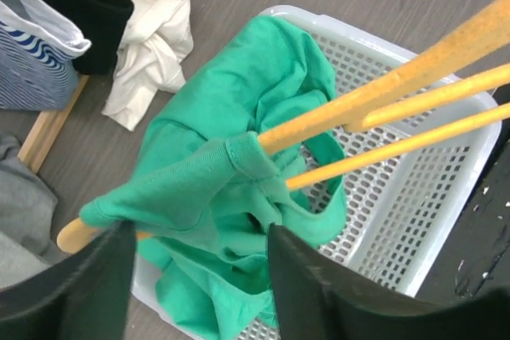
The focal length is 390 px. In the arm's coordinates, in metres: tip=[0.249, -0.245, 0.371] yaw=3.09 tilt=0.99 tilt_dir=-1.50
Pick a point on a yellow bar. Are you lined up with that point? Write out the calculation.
Yellow bar: at (499, 114)
Spot straight below the gripper: (200, 229)
Gap right in the image ≈ 0.128 m
Gap up in the image ≈ 0.050 m
Image right, in the arm's axes = (cos(yaw), sin(yaw)) = (cos(3.09), sin(3.09)) = (-0.999, 0.052)
Image up, in the arm's axes = (-sin(yaw), cos(yaw)) = (-0.052, -0.999)
Move = gap right · image right + gap up · image up = 0.128 · (-0.999, 0.052) + 0.050 · (-0.052, -0.999) = (-0.130, -0.043) m
New position = tip + move = (0.249, -0.245) + (-0.130, -0.043) = (0.119, -0.288) m
Length of the move = √((-0.130)² + (-0.043)²) = 0.137 m
Lined up (within 0.02 m)? 0.137 ≥ 0.02, so no
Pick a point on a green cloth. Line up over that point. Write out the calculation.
Green cloth: at (204, 189)
Spot straight below the gripper: (200, 229)
Gap right in the image ≈ 0.006 m
Gap up in the image ≈ 0.013 m
Image right, in the arm's axes = (cos(yaw), sin(yaw)) = (cos(3.09), sin(3.09)) = (-0.999, 0.052)
Image up, in the arm's axes = (-sin(yaw), cos(yaw)) = (-0.052, -0.999)
Move = gap right · image right + gap up · image up = 0.006 · (-0.999, 0.052) + 0.013 · (-0.052, -0.999) = (-0.007, -0.013) m
New position = tip + move = (0.249, -0.245) + (-0.007, -0.013) = (0.242, -0.258) m
Length of the move = √((-0.007)² + (-0.013)²) = 0.015 m
Lined up already (within 0.02 m)? 0.015 < 0.02, so yes
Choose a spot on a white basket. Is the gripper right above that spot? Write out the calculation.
White basket: at (405, 199)
Spot straight below the gripper: (200, 229)
Gap right in the image ≈ 0.173 m
Gap up in the image ≈ 0.027 m
Image right, in the arm's axes = (cos(yaw), sin(yaw)) = (cos(3.09), sin(3.09)) = (-0.999, 0.052)
Image up, in the arm's axes = (-sin(yaw), cos(yaw)) = (-0.052, -0.999)
Move = gap right · image right + gap up · image up = 0.173 · (-0.999, 0.052) + 0.027 · (-0.052, -0.999) = (-0.174, -0.018) m
New position = tip + move = (0.249, -0.245) + (-0.174, -0.018) = (0.075, -0.263) m
Length of the move = √((-0.174)² + (-0.018)²) = 0.175 m
Lined up (within 0.02 m)? 0.175 ≥ 0.02, so no
